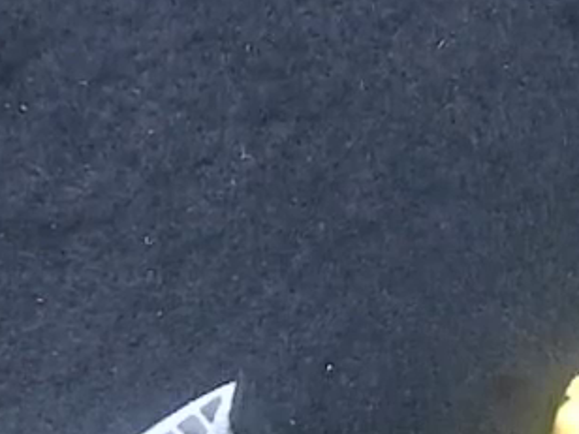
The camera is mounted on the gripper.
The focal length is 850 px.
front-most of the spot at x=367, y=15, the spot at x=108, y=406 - the spot at x=108, y=406
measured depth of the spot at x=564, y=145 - 207 millimetres
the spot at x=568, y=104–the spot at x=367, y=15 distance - 55 millimetres
